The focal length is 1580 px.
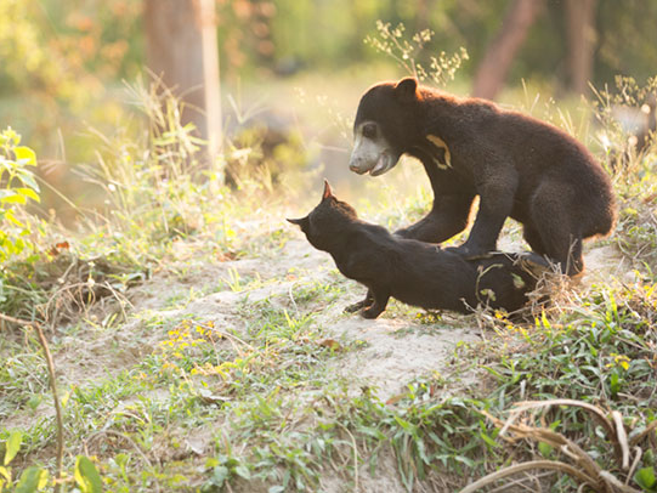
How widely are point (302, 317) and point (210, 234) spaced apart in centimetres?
333

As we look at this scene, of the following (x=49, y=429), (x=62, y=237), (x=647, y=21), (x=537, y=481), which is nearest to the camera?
(x=537, y=481)

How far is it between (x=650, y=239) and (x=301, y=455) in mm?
4197

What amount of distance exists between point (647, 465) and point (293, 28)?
49916 mm

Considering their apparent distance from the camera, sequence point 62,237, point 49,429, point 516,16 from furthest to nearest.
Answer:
point 516,16 → point 62,237 → point 49,429

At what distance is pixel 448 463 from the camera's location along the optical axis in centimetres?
645

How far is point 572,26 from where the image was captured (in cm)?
3944

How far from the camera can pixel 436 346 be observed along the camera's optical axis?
7672mm

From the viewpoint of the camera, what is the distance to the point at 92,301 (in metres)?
10.6

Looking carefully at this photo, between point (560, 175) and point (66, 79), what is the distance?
80.5ft

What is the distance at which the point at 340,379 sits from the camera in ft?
23.2

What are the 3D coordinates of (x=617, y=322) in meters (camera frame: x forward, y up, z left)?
(7.25, -0.35, -1.32)

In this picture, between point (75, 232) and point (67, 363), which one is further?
point (75, 232)

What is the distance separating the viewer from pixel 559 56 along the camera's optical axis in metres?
49.5

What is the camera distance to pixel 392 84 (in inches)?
364

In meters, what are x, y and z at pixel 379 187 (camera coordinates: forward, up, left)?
(13.17, 0.49, -0.42)

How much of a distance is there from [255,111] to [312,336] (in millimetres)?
5927

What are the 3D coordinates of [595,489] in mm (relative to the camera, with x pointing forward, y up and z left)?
(6073, -931, -1022)

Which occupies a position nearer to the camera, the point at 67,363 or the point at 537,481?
the point at 537,481

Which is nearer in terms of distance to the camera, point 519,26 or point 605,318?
point 605,318

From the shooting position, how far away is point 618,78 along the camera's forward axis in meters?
11.5

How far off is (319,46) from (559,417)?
50596mm

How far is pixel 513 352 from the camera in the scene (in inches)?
286
